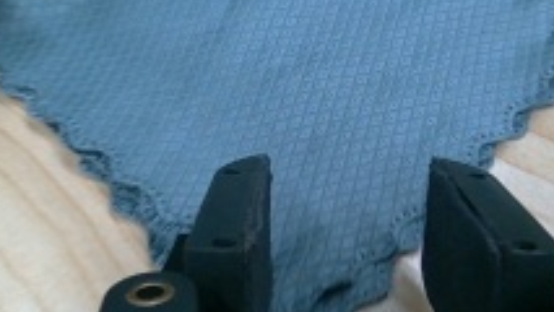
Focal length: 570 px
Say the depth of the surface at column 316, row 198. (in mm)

Approx. 122mm

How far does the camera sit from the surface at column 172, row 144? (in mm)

Approx. 131mm

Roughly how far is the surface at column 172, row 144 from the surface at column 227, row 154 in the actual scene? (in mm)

Approx. 13mm

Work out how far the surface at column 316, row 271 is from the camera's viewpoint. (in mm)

Approx. 113mm

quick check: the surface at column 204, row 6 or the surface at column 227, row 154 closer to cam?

The surface at column 227, row 154

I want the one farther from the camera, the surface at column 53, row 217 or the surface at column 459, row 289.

The surface at column 53, row 217

